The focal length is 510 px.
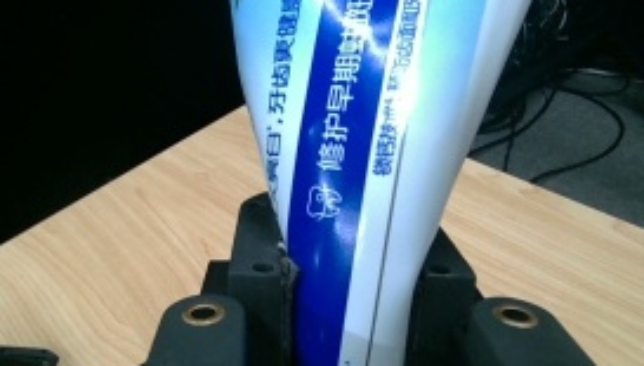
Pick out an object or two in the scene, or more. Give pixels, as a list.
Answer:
- tube (364, 171)

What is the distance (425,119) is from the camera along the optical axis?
0.068 metres

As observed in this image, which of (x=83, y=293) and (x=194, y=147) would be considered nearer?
(x=83, y=293)

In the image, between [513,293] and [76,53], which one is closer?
[513,293]

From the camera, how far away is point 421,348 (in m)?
0.079

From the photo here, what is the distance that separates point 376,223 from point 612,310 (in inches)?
13.83

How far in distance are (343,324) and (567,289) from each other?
0.347 metres

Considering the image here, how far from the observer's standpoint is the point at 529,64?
5.659 ft

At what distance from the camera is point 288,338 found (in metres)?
0.081

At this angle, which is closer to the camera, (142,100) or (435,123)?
(435,123)

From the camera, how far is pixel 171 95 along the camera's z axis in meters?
0.808

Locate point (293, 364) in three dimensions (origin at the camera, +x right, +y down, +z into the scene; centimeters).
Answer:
(-0.5, 3.0, 8.2)

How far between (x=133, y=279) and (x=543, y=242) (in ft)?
1.086

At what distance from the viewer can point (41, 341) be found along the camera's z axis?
369 millimetres

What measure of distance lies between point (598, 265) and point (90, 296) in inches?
15.46

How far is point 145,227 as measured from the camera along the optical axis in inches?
18.08

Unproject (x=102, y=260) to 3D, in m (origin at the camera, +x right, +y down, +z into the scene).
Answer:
(-0.191, 0.068, 0.430)

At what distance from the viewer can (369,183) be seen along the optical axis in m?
0.071
